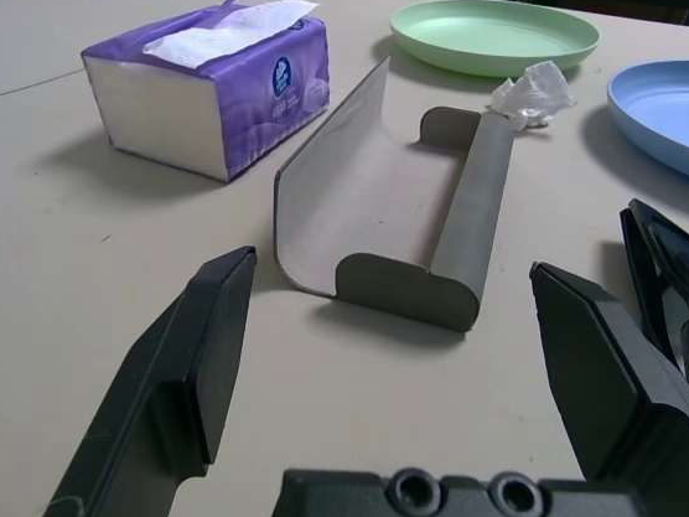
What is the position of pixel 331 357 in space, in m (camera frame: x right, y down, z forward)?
(-0.005, 0.038, 0.191)

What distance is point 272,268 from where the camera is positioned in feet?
0.75

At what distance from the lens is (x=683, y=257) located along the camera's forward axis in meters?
0.21

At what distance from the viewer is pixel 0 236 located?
0.24 m

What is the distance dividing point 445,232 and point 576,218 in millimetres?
101

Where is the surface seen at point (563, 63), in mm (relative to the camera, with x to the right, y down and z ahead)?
(188, -168, 411)

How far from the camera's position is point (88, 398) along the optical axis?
0.571 feet

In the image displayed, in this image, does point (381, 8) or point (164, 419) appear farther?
point (381, 8)

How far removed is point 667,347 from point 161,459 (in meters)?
0.19

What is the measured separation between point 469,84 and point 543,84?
8.3 centimetres

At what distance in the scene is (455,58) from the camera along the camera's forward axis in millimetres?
407

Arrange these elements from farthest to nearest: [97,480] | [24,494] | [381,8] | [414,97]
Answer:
[381,8], [414,97], [24,494], [97,480]

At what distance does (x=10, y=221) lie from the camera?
252mm

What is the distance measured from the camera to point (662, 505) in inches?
3.08

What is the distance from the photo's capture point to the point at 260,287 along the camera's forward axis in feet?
0.72

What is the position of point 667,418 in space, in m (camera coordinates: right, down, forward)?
(0.051, 0.026, 0.077)

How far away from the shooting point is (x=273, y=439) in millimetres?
164

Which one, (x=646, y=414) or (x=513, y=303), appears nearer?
(x=646, y=414)

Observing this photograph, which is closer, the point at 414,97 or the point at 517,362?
the point at 517,362

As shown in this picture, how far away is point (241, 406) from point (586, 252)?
0.596ft

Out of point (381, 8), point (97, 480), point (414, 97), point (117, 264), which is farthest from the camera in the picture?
point (381, 8)

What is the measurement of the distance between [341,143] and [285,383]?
0.13 metres

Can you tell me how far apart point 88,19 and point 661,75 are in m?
0.57
